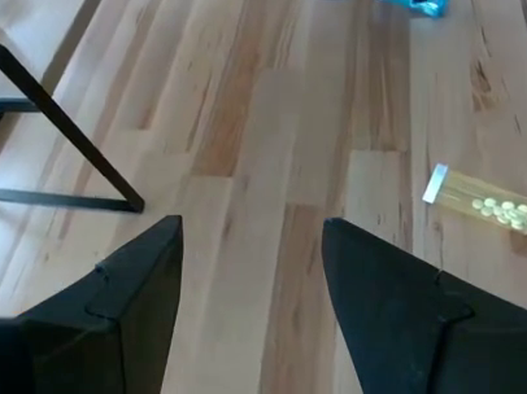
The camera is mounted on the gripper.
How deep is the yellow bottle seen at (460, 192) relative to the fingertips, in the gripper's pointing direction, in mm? 163
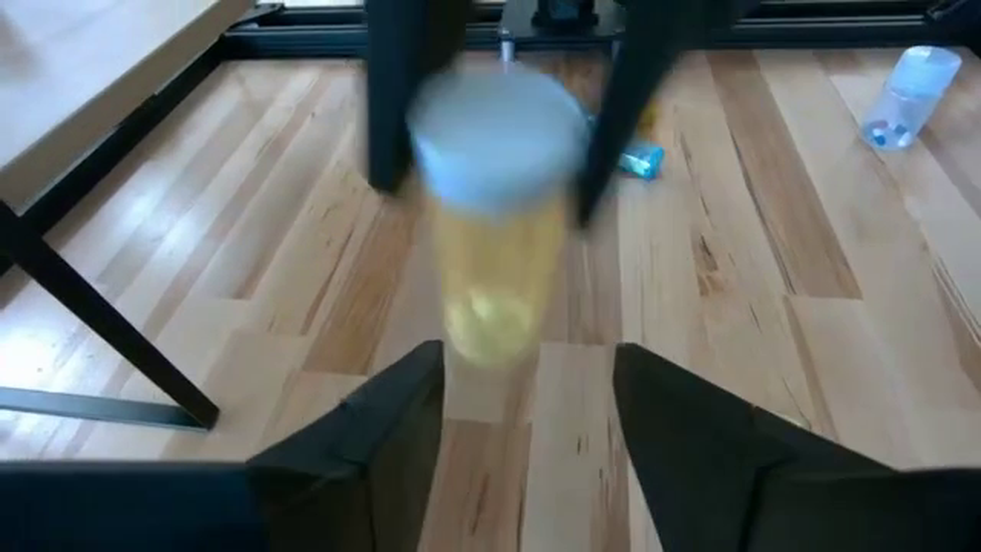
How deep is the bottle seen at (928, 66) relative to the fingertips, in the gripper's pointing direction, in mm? 248
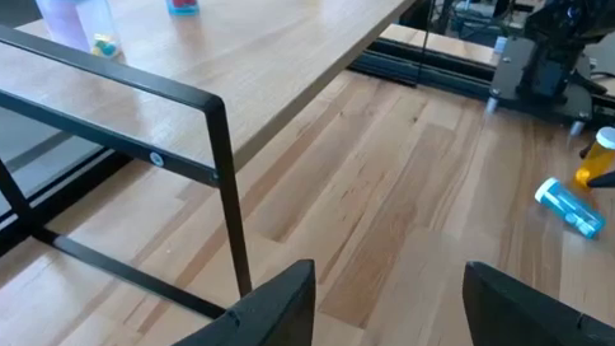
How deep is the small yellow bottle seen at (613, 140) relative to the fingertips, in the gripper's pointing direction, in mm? 295
